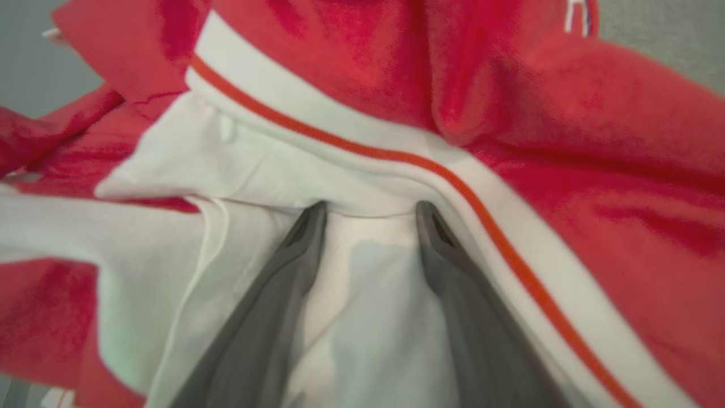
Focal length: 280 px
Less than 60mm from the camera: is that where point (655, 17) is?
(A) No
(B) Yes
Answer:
A
